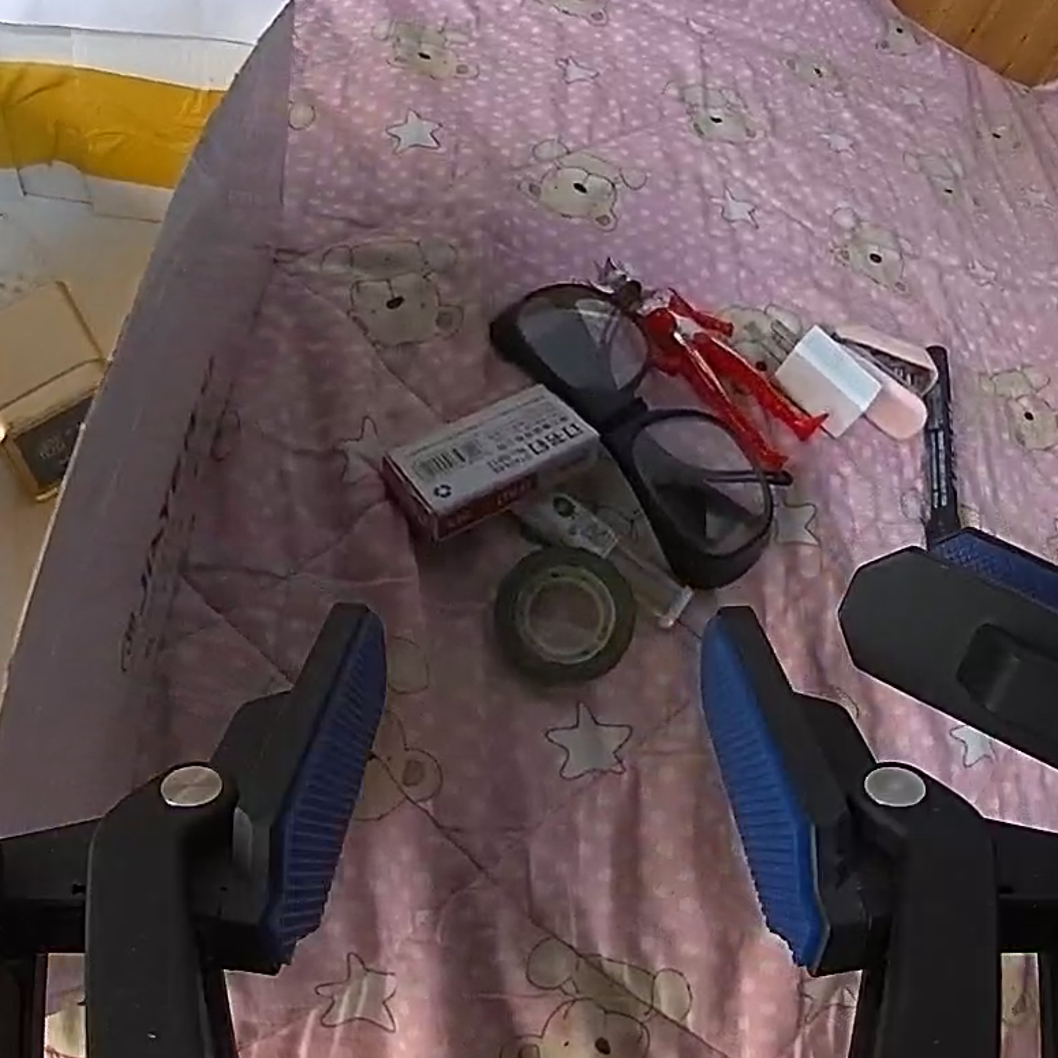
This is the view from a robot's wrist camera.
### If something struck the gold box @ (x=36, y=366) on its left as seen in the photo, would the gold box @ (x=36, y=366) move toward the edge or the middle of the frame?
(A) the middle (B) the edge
(A)

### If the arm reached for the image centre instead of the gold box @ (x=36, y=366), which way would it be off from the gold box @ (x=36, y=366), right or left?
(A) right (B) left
(A)

